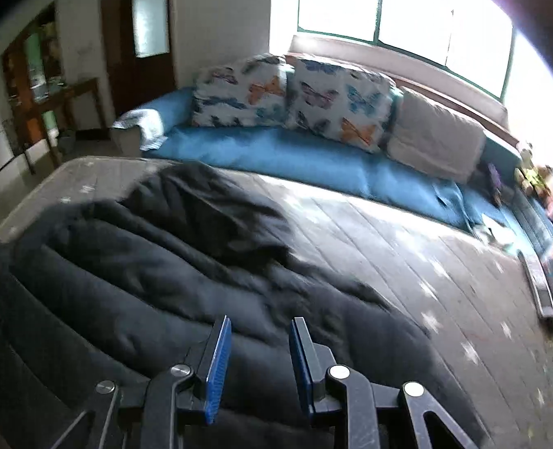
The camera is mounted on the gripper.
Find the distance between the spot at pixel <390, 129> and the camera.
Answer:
138.8 centimetres
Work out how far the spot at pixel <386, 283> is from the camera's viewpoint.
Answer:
23.9 centimetres
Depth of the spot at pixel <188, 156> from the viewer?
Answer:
117.0 centimetres
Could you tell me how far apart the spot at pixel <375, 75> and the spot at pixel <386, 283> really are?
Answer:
150.8 centimetres
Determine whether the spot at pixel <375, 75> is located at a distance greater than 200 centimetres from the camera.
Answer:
No
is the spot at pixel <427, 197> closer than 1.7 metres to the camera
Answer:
Yes
